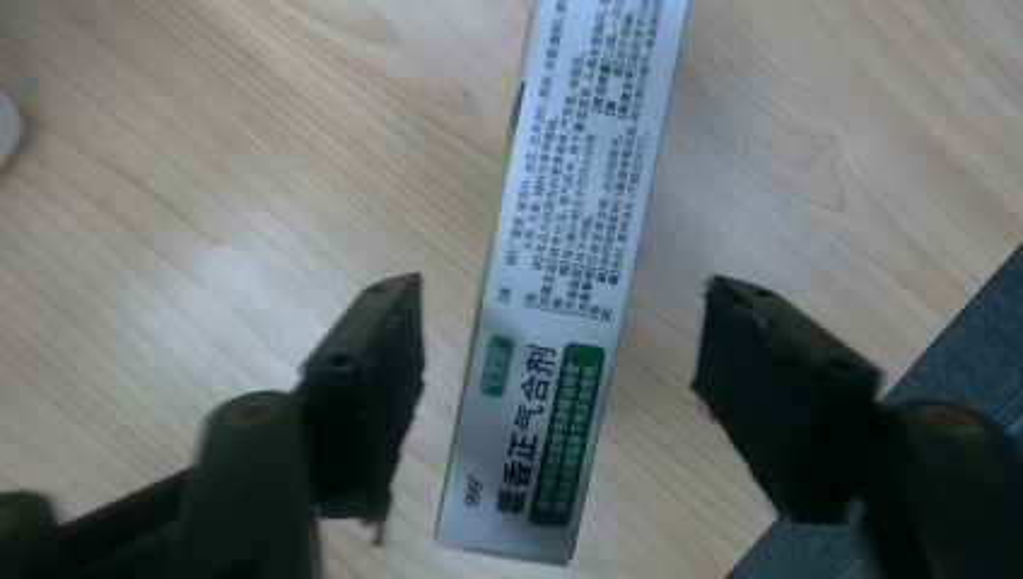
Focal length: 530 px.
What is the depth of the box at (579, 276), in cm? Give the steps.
Real size ~ 2.7 cm
Edge pixels: (492, 259), (629, 286)
Size in the image = sqrt((629 - 492)**2 + (286 - 259)**2) = 140 px
Depth = focal length * real size / size in the image = 530 * 2.7 / 140 = 10.2 cm
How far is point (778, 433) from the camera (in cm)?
7.7
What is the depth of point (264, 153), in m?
0.183
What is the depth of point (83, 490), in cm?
19.0
